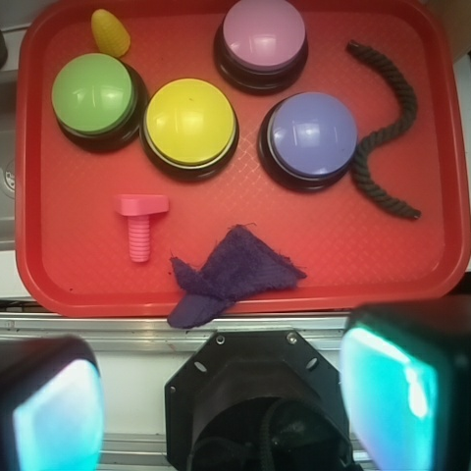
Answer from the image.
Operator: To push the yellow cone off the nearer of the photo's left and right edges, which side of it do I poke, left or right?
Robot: right
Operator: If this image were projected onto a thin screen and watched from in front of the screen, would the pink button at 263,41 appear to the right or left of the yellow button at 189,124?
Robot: right
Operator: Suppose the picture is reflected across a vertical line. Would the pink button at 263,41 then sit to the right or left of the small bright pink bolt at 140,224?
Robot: left
